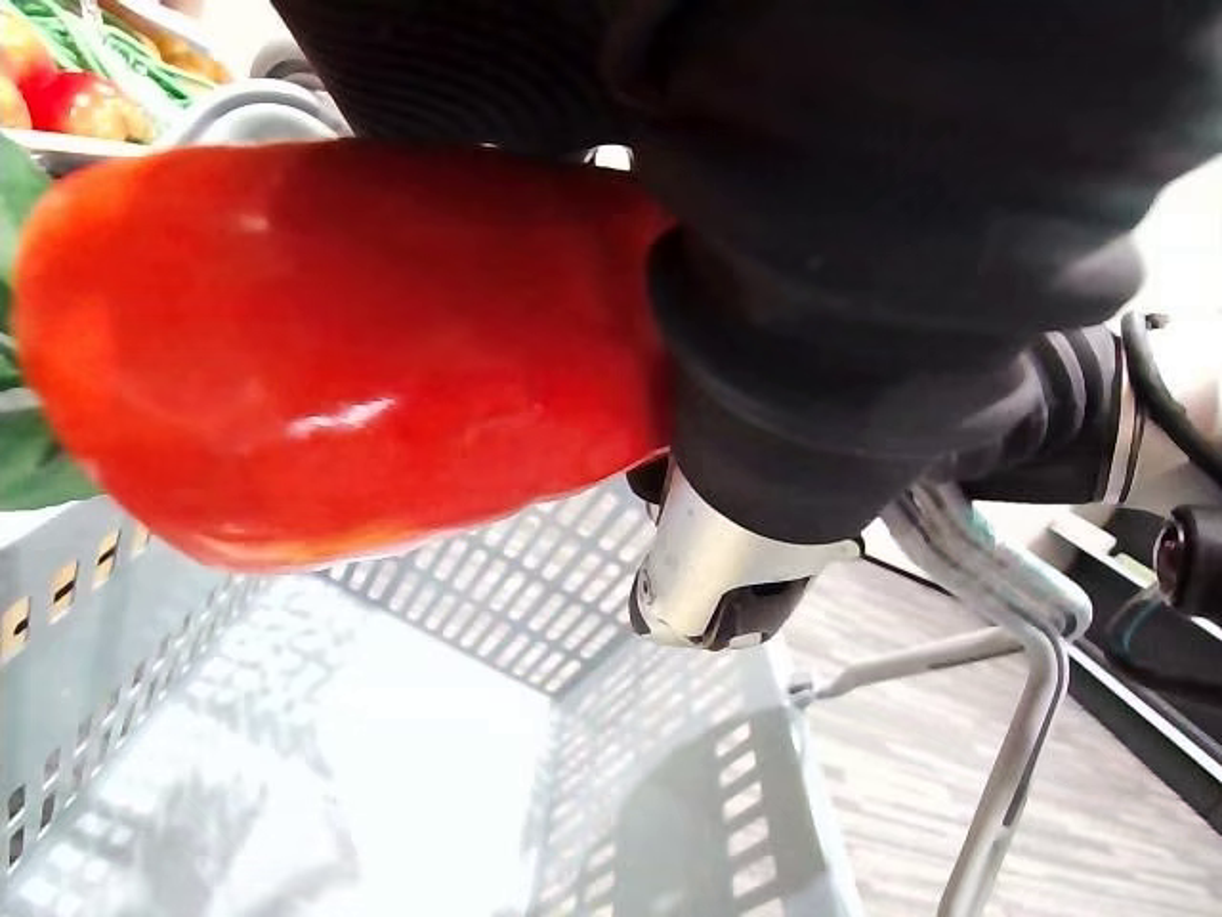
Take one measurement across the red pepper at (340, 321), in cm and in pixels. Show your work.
Physical size ≈ 5.5 cm
Opposite edges: (340, 140), (340, 558)
Apparent size = 558 - 140 = 418 px
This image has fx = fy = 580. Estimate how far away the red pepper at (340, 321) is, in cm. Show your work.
Distance = focal length × physical size / apparent size = 580 × 5.5 / 418 = 7.6 cm
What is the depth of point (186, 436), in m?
0.069
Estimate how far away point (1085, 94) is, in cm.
3.7
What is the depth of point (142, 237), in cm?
6.6
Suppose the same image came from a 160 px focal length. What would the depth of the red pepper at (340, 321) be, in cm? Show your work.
Distance = focal length × physical size / apparent size = 160 × 5.5 / 418 = 2.1 cm
